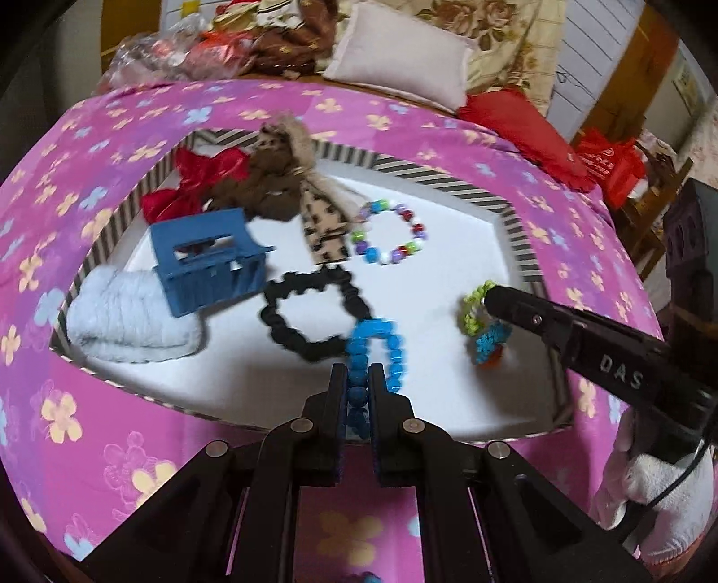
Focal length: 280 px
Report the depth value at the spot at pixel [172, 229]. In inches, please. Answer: 4.7in
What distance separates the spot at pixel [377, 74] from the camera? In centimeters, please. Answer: 53.8cm
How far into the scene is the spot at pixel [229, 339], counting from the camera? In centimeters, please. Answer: 14.7cm
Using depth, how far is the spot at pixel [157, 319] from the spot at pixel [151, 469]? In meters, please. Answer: 0.085m
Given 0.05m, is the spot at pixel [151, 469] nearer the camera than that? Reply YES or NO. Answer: NO
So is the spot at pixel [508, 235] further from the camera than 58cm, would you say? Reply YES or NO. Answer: NO
